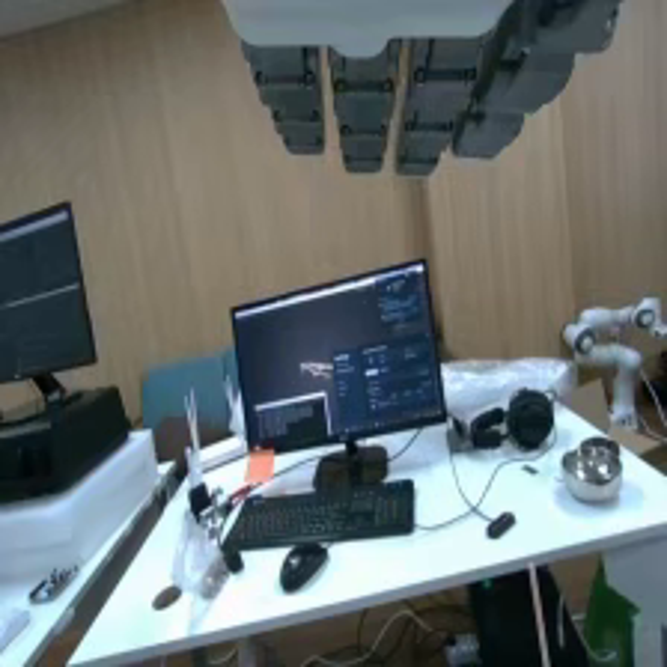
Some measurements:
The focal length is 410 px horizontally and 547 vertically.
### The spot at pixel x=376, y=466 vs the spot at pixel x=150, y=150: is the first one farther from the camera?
No.

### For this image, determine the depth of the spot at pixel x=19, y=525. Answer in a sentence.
By my estimate, the spot at pixel x=19, y=525 is 0.98 m from the camera.

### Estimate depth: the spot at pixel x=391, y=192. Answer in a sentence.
From the viewpoint of this photo, the spot at pixel x=391, y=192 is 2.82 m away.

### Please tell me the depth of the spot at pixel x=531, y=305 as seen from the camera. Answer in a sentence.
Measured from the camera, the spot at pixel x=531, y=305 is 2.64 m away.

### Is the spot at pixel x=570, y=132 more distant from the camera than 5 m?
No.

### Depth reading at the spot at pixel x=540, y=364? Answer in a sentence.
Relative to the camera, the spot at pixel x=540, y=364 sits at a depth of 1.20 m.

